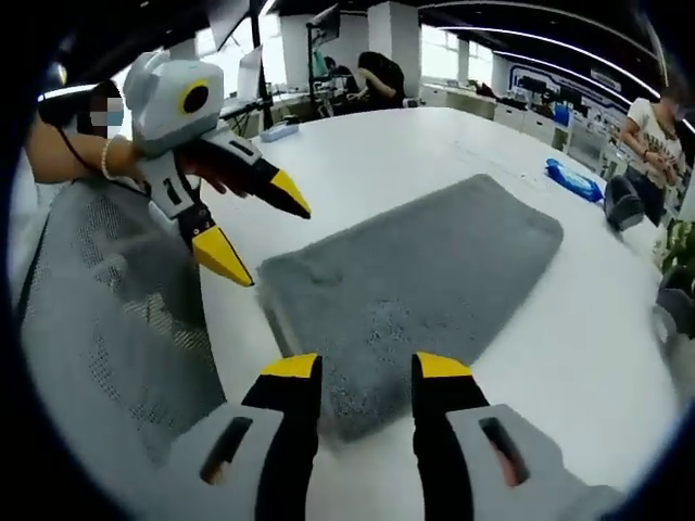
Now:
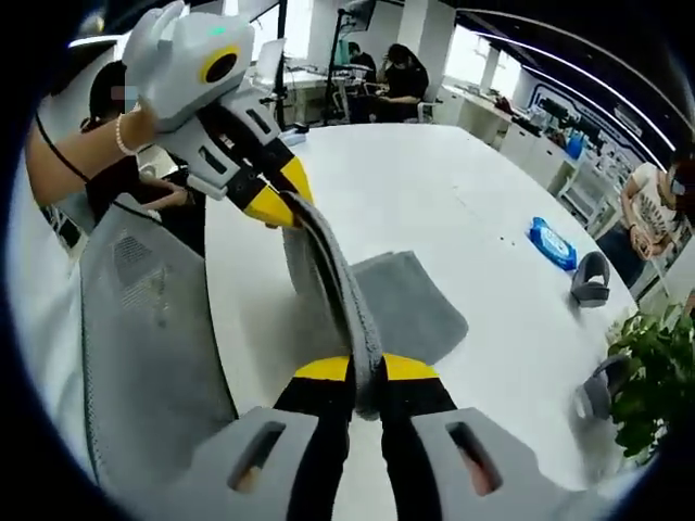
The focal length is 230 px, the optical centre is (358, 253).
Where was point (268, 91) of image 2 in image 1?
[254, 99]
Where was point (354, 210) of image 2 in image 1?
[362, 167]
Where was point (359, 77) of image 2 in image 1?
[341, 87]
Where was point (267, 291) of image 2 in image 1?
[270, 249]
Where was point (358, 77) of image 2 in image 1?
[340, 87]
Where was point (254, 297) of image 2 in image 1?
[253, 259]
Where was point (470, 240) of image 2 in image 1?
[493, 178]
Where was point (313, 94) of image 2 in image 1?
[298, 110]
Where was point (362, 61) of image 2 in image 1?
[340, 72]
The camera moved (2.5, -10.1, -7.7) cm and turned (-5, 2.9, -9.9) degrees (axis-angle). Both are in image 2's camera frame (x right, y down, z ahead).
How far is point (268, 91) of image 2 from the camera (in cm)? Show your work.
Match in image 1: (254, 99)
Lens distortion: too large to triangulate
Depth ≈ 71.2 cm
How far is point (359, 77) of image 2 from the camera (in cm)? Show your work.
Match in image 1: (341, 87)
Lens distortion: too large to triangulate
Depth ≈ 188.6 cm
